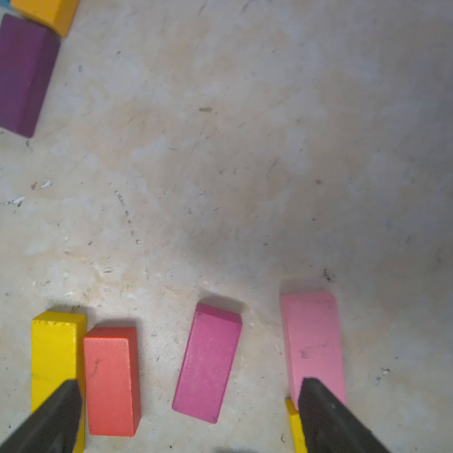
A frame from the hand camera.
direct distance the pink block near (312, 341)–the red block near (110, 381) (mm) = 120
the magenta block near (207, 361) distance from viewpoint (mm) = 161
the magenta block near (207, 361) grasp width (mm) = 28
the red block near (110, 381) width estimate (mm) = 32
